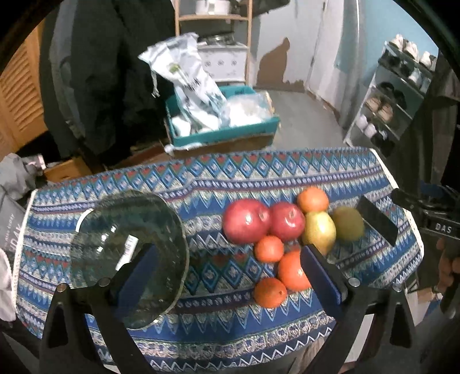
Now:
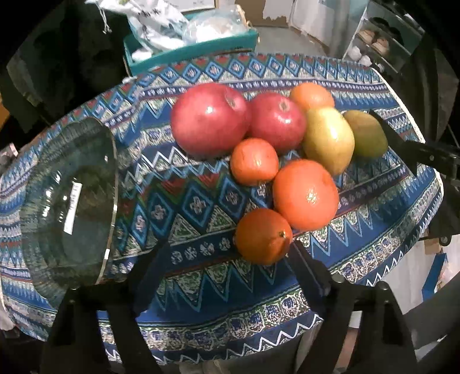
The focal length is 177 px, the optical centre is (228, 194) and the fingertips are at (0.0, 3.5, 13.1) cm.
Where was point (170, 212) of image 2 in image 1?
[216, 275]
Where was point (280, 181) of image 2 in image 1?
[283, 263]
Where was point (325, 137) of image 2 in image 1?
[316, 235]
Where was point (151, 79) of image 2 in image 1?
[200, 169]
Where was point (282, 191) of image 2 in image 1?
[283, 268]
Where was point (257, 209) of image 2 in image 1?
[267, 277]
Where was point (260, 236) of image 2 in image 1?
[268, 293]
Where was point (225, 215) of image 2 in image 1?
[249, 279]
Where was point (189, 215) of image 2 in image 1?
[228, 278]
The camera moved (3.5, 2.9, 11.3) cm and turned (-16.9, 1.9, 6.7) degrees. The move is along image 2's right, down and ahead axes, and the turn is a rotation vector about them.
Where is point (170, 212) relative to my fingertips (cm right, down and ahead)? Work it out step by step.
In image 1: (216, 275)
Lens distortion: small
With the camera's turn undone = (216, 275) rotated by (16.9, -1.9, -6.7) degrees = (217, 219)
Shift in x = 217 - 170 = 47 px
Pixels from centre = 217 - 228 = -11 px
Depth = (focal length × move right - pixels from centre × move ahead) / shift = (177 × 3.5 - (-11) × 11.3) / 47 = (619.5 - (-124.3)) / 47 = 743.8 / 47 = 15.8 cm
Right of the camera ≈ -5.5 cm
Down from the camera ≈ 1.7 cm
From the fingertips = (right, down, depth) - fingertips = (-5.5, 1.7, 15.8) - (0.0, 3.5, 13.1) = (-5.5, -1.8, 2.7) cm
Between the fingers? no
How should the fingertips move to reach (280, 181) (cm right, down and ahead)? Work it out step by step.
In image 1: (283, 263)
Lens distortion: too large to triangulate
Depth ≈ 14.3 cm
Right of the camera = (x - centre x) × depth / focal length = (280 - 228) × 14.3 / 177 = 4.2 cm
Down from the camera = (y - centre y) × depth / focal length = (181 - 194) × 14.3 / 177 = -1.1 cm
From the fingertips = (right, down, depth) - fingertips = (4.2, -1.1, 14.3) - (0.0, 3.5, 13.1) = (4.2, -4.6, 1.2) cm
Between the fingers? no
